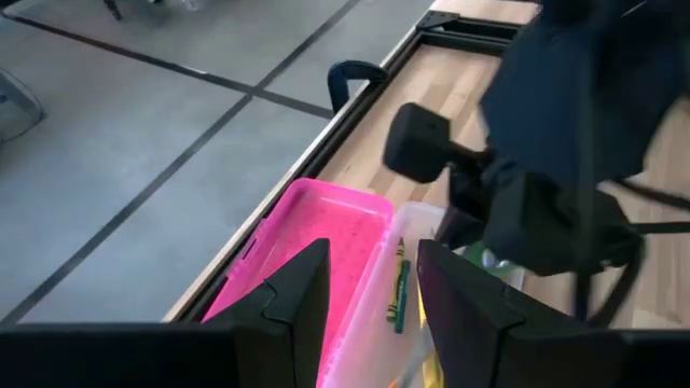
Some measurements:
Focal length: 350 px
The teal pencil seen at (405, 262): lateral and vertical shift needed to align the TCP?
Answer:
0.052 m right; 0.138 m down
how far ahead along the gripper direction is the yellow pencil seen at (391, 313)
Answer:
0.188 m
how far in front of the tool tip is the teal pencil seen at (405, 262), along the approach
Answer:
0.233 m
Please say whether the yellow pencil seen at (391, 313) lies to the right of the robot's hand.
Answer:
yes
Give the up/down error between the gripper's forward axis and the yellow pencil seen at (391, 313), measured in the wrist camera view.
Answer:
0.170 m down
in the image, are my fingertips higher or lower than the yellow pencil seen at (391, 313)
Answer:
higher
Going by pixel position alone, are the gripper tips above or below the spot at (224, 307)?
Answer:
above
